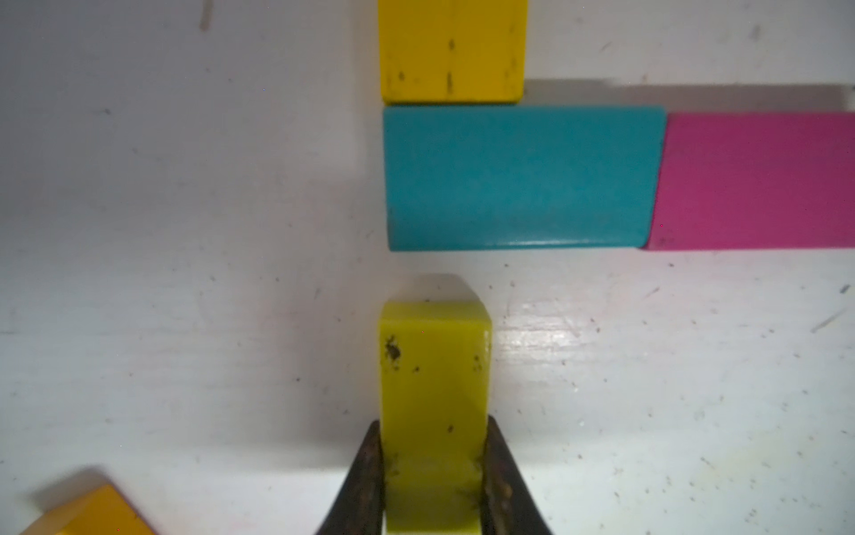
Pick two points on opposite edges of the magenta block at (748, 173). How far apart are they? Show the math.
Real span ≈ 2.7 cm
Endpoints: (748, 113), (749, 249)
Span in pixels = √((749 − 748)² + (249 − 113)²) = 136 px
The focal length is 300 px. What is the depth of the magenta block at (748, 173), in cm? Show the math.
Depth = focal length × real span ÷ span in pixels = 300 × 2.7 ÷ 136 = 6.0 cm
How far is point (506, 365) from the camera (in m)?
0.089
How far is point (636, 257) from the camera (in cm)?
8.0
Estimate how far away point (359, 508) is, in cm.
6.5
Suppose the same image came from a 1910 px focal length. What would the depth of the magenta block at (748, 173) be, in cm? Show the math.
Depth = focal length × real span ÷ span in pixels = 1910 × 2.7 ÷ 136 = 37.9 cm
